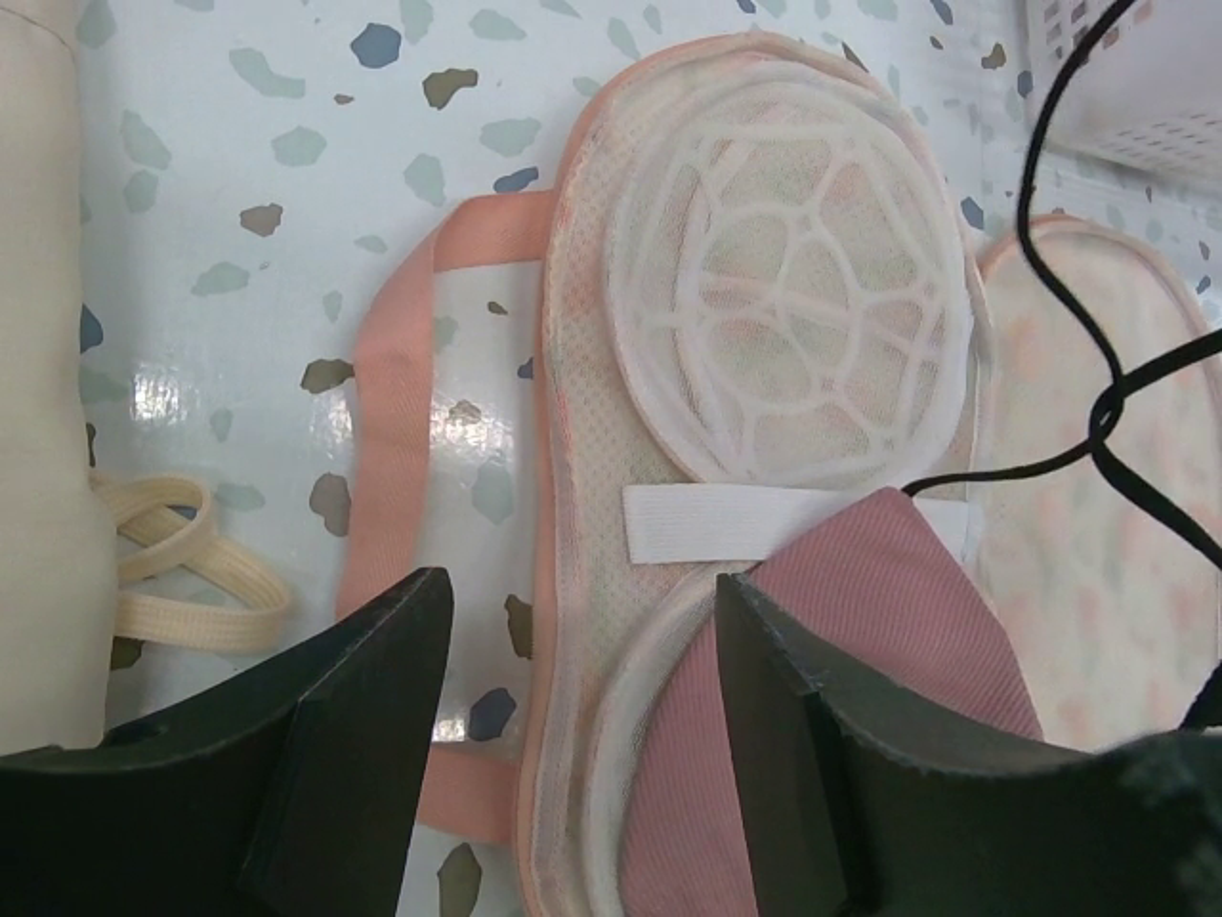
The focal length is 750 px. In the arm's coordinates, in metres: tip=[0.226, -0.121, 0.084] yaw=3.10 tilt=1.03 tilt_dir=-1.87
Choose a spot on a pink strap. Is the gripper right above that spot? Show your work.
Pink strap: pixel (503, 228)
Where the gripper would land: (488, 580)
Offset right in the image ≈ 0.000 m
Offset up in the image ≈ 0.104 m
Image right, in the arm's axes = (cos(yaw), sin(yaw)) = (cos(3.10), sin(3.10)) = (-0.999, 0.042)
Image up, in the arm's axes = (-sin(yaw), cos(yaw)) = (-0.042, -0.999)
Move = offset right × image right + offset up × image up = 0.000 × (-0.999, 0.042) + 0.104 × (-0.042, -0.999) = (-0.004, -0.104) m
Goal = tip + move = (0.226, -0.121) + (-0.004, -0.104) = (0.222, -0.225) m
Length of the move = √((-0.004)² + (-0.104)²) = 0.104 m
Lined up (within 0.02 m)? 0.104 ≥ 0.02, so no
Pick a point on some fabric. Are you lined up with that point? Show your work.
Fabric: pixel (58, 533)
Where the gripper would land: (488, 580)
Offset right in the image ≈ -0.093 m
Offset up in the image ≈ 0.009 m
Image right, in the arm's axes = (cos(yaw), sin(yaw)) = (cos(3.10), sin(3.10)) = (-0.999, 0.042)
Image up, in the arm's axes = (-sin(yaw), cos(yaw)) = (-0.042, -0.999)
Move = offset right × image right + offset up × image up = -0.093 × (-0.999, 0.042) + 0.009 × (-0.042, -0.999) = (0.093, -0.013) m
Goal = tip + move = (0.226, -0.121) + (0.093, -0.013) = (0.319, -0.134) m
Length of the move = √(0.093² + (-0.013)²) = 0.094 m
Lined up (within 0.02 m)? 0.094 ≥ 0.02, so no
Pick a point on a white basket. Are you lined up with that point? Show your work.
White basket: pixel (1142, 106)
Where the gripper would land: (488, 580)
Offset right in the image ≈ 0.246 m
Offset up in the image ≈ 0.187 m
Image right, in the arm's axes = (cos(yaw), sin(yaw)) = (cos(3.10), sin(3.10)) = (-0.999, 0.042)
Image up, in the arm's axes = (-sin(yaw), cos(yaw)) = (-0.042, -0.999)
Move = offset right × image right + offset up × image up = 0.246 × (-0.999, 0.042) + 0.187 × (-0.042, -0.999) = (-0.254, -0.176) m
Goal = tip + move = (0.226, -0.121) + (-0.254, -0.176) = (-0.028, -0.297) m
Length of the move = √((-0.254)² + (-0.176)²) = 0.309 m
Lined up (within 0.02 m)? 0.309 ≥ 0.02, so no
